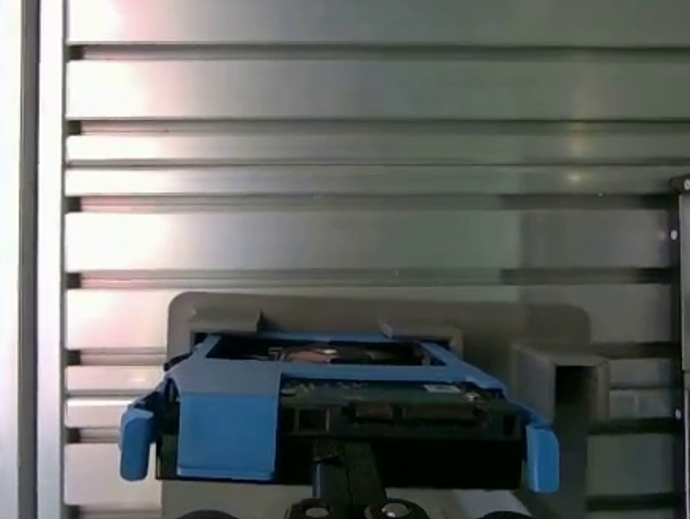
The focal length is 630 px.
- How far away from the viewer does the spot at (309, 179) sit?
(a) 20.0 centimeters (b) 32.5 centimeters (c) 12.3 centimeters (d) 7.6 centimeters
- (b)
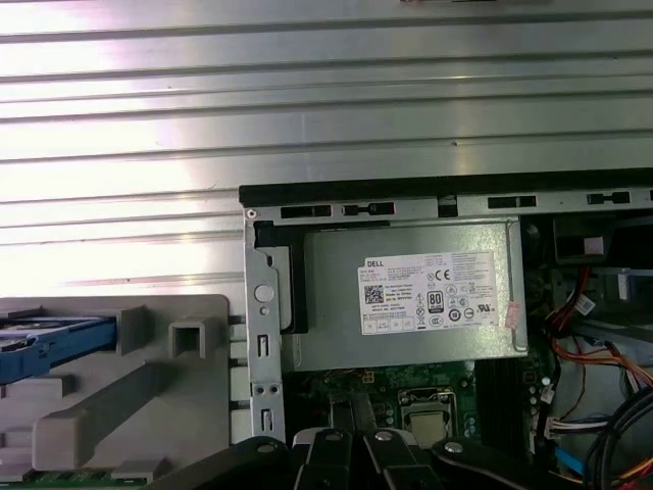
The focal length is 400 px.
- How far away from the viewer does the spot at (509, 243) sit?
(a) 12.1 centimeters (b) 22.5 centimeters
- (b)
